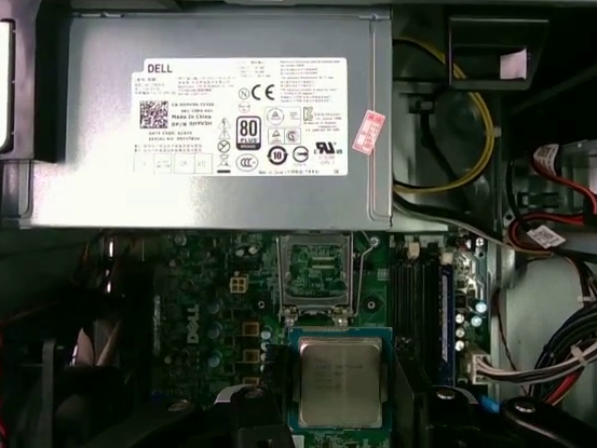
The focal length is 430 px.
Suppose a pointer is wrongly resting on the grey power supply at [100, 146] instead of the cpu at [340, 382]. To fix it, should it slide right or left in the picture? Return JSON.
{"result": "right"}

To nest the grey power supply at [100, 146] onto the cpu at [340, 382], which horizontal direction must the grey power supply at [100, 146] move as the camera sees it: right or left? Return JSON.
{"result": "right"}

